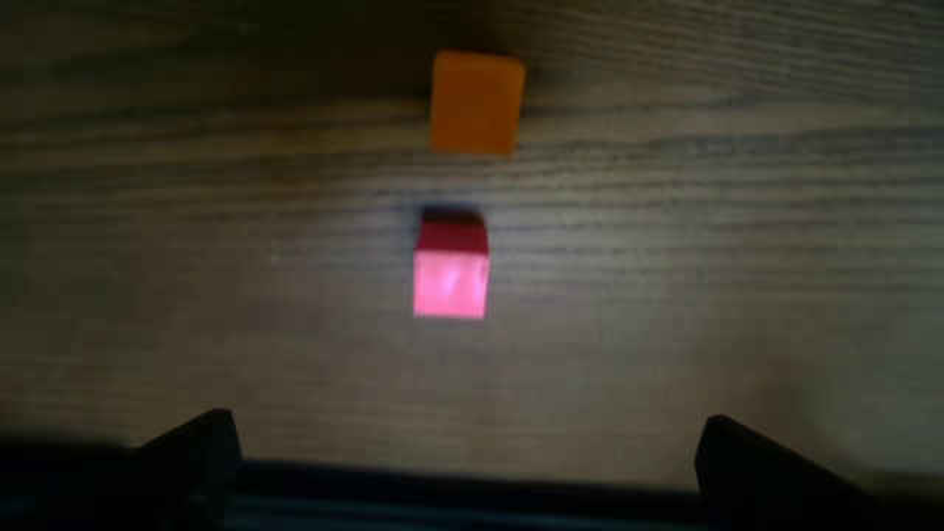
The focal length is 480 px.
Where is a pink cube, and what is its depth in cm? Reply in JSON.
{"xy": [450, 258], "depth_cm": 15.7}
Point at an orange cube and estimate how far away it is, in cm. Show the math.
Position in the image: (477, 78)
Edges: (474, 152), (480, 54)
Apparent span = √((480 − 474)² + (152 − 54)²) = 98 px
Physical span ≈ 2.7 cm
Distance = focal length × physical span / apparent span = 480 × 2.7 / 98 = 13.2 cm
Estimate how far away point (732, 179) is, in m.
0.175
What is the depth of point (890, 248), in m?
0.189
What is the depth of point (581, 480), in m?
0.254
